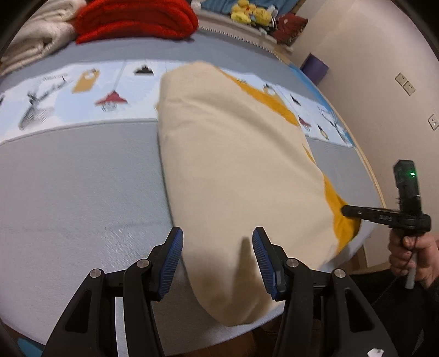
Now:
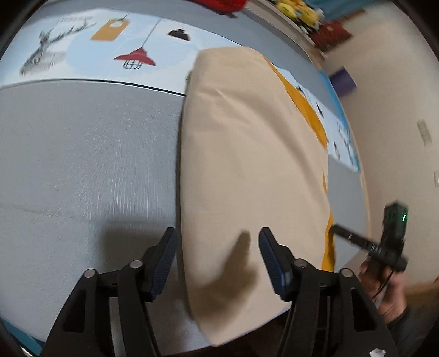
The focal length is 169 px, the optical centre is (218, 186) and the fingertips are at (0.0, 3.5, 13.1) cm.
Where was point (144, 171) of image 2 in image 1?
[136, 188]
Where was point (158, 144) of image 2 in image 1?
[143, 165]
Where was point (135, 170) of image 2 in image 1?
[128, 188]
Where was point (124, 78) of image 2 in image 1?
[105, 119]
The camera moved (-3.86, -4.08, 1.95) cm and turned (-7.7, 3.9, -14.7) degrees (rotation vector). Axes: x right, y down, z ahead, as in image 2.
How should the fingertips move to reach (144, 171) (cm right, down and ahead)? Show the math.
Same point in image 1: (136, 188)
Lens distortion: small
Without the rotation = (136, 188) rotated by (7.7, -3.9, 14.7) degrees = (125, 141)
Parallax in y = 141 - 171 = -30 px
Pixels from centre = 141 - 186 = -45 px
Depth = (focal length · move down - pixels from centre · move ahead) / parallax = (169 · (-4.08) - (-45) · 1.95) / (-30) = (-689.52 - (-87.75)) / (-30) = -601.77 / (-30) = 20.1 cm
Right of the camera ≈ -9.5 cm
Down from the camera ≈ -2.0 cm
Offset = (right, down, depth) - fingertips = (-9.5, -2.0, 20.1) - (0.0, 3.5, 13.1) = (-9.5, -5.5, 7.0) cm
Between the fingers? no
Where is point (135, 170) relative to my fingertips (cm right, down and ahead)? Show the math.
Same point in image 1: (128, 188)
Lens distortion: large, but it has little effect on this depth
Without the rotation = (128, 188) rotated by (7.7, -3.9, 14.7) degrees = (117, 139)
Parallax in y = 139 - 170 = -31 px
Pixels from centre = 139 - 186 = -47 px
Depth = (focal length · move down - pixels from centre · move ahead) / parallax = (169 · (-4.08) - (-47) · 1.95) / (-31) = (-689.52 - (-91.65)) / (-31) = -597.87 / (-31) = 19.3 cm
Right of the camera ≈ -10.3 cm
Down from the camera ≈ -2.1 cm
Offset = (right, down, depth) - fingertips = (-10.3, -2.1, 19.3) - (0.0, 3.5, 13.1) = (-10.3, -5.6, 6.2) cm
Between the fingers? no
